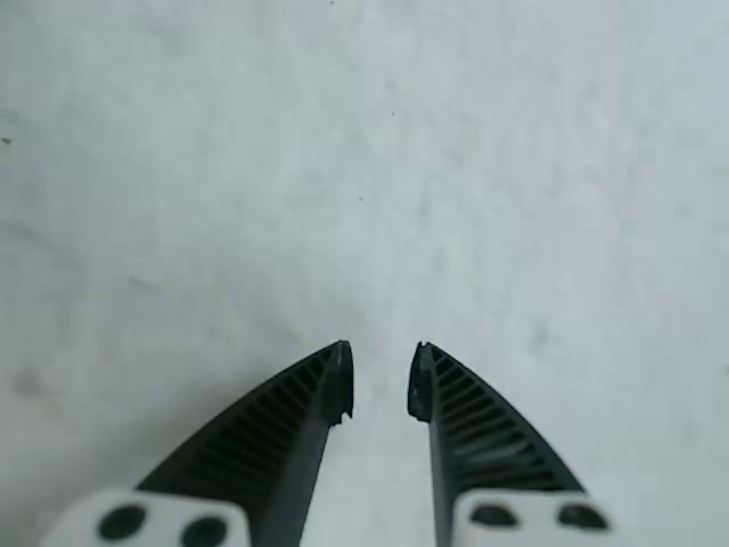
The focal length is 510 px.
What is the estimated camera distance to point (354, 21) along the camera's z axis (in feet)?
0.55

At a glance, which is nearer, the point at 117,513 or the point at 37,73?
the point at 117,513

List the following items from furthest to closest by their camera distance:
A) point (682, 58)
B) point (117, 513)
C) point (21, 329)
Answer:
point (682, 58) → point (21, 329) → point (117, 513)

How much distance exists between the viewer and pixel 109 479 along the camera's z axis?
5.51 inches

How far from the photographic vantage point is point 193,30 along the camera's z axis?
5.99 inches

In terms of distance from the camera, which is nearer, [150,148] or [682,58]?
[150,148]

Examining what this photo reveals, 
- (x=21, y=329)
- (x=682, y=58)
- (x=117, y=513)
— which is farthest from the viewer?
(x=682, y=58)

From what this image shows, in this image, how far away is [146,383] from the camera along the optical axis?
0.471 ft

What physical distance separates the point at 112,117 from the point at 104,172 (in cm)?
1.6

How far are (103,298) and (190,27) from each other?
82 mm

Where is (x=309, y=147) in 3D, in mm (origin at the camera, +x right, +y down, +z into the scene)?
(-22, -40, 161)

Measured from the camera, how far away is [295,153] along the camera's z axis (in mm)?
159

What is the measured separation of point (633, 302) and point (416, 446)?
0.359 feet

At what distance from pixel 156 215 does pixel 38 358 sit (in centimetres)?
4.8

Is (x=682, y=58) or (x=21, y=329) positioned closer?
(x=21, y=329)

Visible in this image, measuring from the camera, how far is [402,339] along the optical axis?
0.17 m

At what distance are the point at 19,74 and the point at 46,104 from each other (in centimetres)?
1.0

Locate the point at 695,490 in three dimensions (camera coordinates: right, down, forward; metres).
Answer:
(0.137, 0.094, 0.222)

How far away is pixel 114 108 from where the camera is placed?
14.5cm

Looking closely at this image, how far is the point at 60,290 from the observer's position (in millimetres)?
139

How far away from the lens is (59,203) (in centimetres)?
14.0

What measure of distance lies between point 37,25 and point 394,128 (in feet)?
0.35

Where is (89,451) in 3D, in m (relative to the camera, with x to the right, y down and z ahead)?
(-0.078, 0.048, 0.139)
